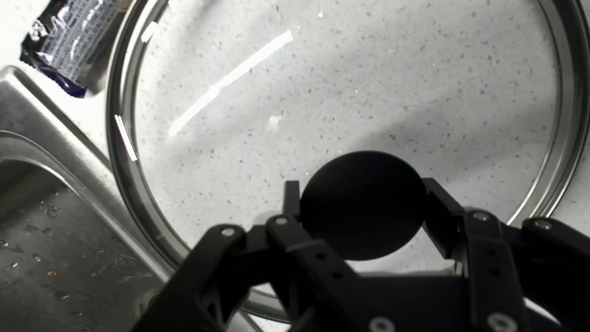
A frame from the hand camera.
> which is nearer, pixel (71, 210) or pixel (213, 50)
Pixel (213, 50) is the nearer one.
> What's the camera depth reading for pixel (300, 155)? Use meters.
0.234 m from the camera.
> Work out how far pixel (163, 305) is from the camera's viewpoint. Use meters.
Estimated at 0.083 m.
